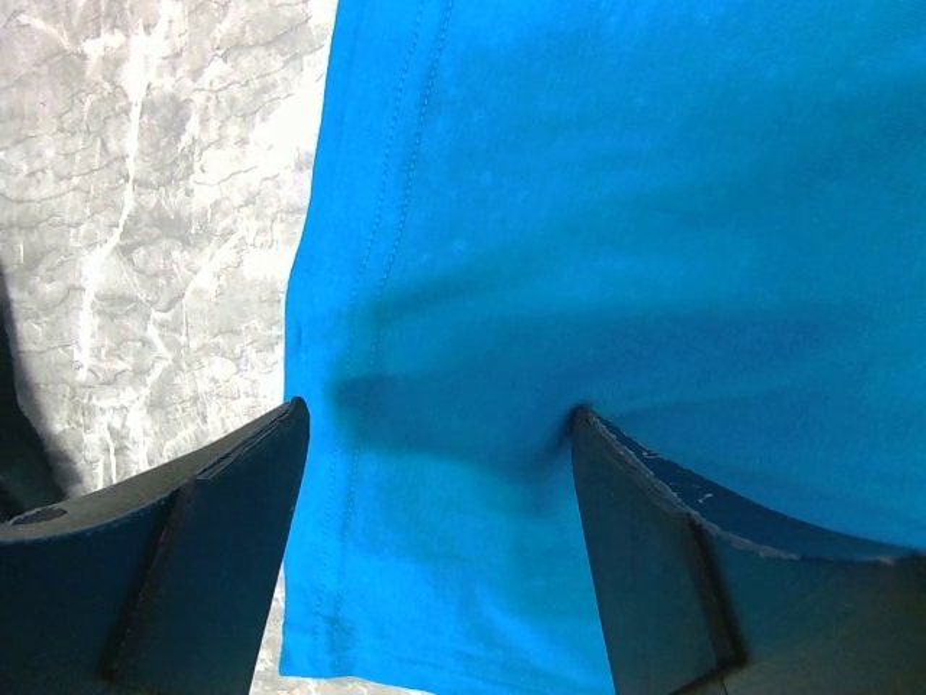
How much reach is still needed along the approach axis to get level with the teal cloth at <644, 210> in inches? Answer in a sentence. The remaining forward travel before the fingers are even with the teal cloth at <644, 210> is 1.1 inches.
